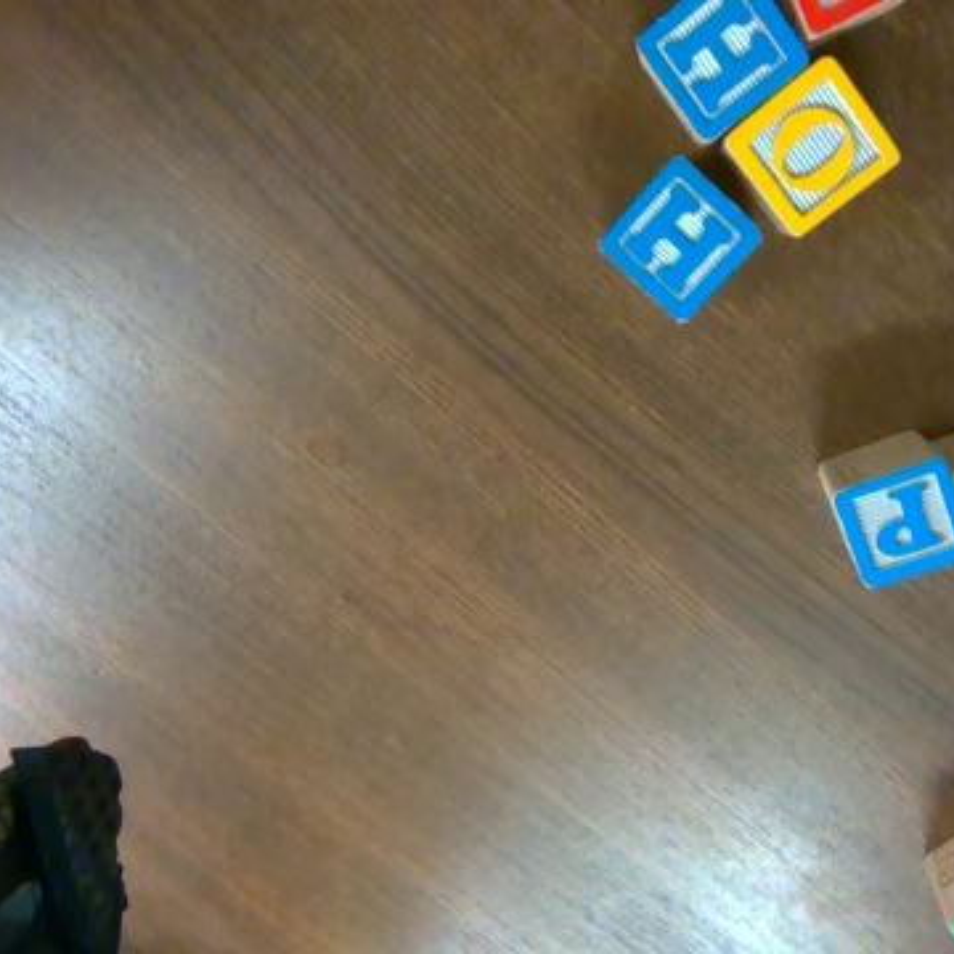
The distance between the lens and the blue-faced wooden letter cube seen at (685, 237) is 22 centimeters.
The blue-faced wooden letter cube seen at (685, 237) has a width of 3 centimeters.
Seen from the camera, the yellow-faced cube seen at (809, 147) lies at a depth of 20 centimeters.
